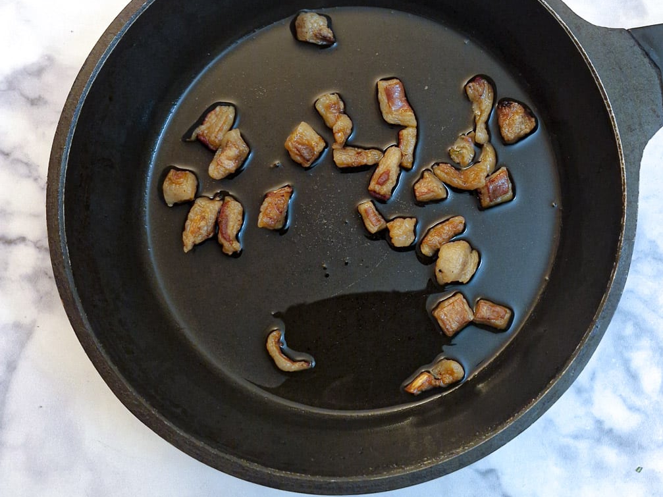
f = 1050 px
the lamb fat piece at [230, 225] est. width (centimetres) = 1.2
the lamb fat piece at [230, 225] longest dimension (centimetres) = 2.9
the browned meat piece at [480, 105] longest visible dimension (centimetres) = 3.4
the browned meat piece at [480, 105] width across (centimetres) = 1.1
